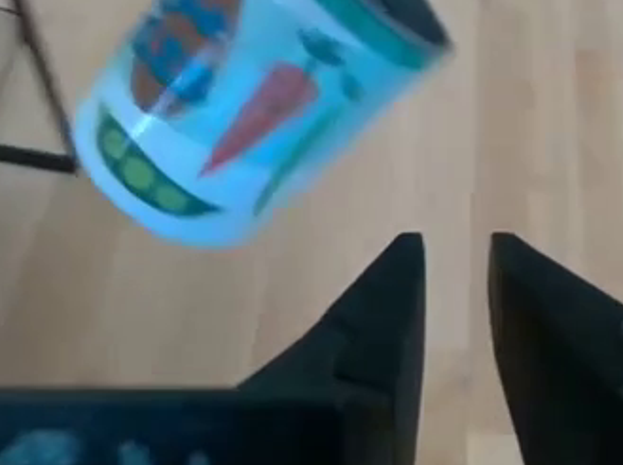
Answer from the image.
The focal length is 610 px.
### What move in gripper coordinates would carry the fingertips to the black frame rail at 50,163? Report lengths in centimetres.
22.9 centimeters to the left / 7.8 centimeters down / 26.7 centimeters forward.

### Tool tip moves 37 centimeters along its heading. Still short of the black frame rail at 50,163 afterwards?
No.

